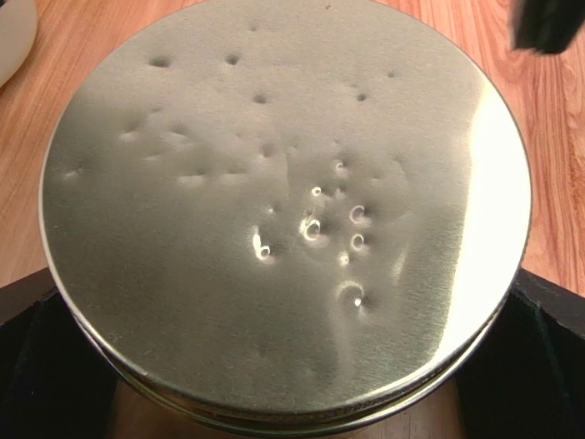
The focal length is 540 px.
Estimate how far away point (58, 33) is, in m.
0.200
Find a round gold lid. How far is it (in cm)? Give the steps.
Location: (287, 193)
Endpoints: (61, 118), (504, 300)
Size in the image = sqrt((504 - 61)^2 + (300 - 118)^2) = 479 px
Real size: about 7.7 cm
Depth = focal length * real size / size in the image = 540 * 7.7 / 479 = 8.7 cm
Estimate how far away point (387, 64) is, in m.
0.098
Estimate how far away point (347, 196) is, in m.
0.084
